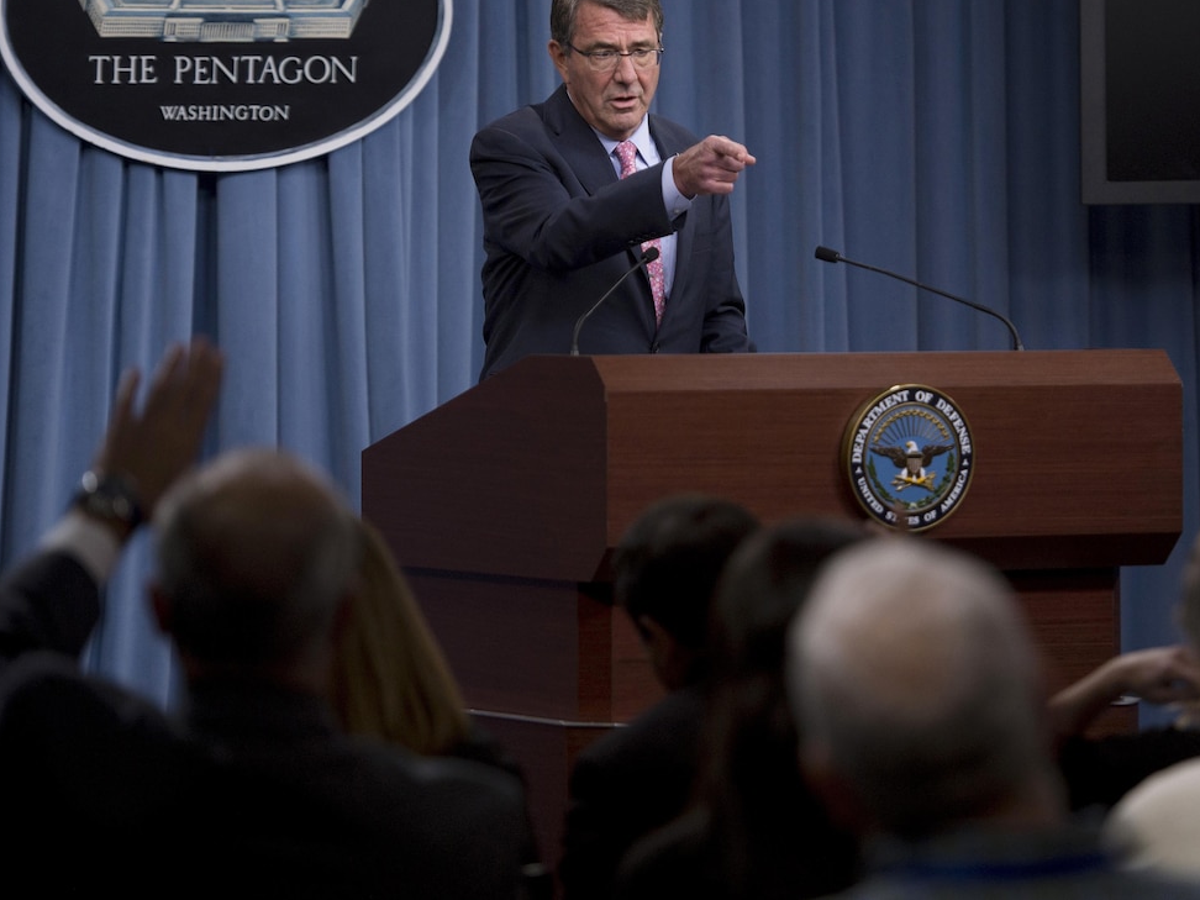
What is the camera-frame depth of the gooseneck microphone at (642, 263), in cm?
878.8
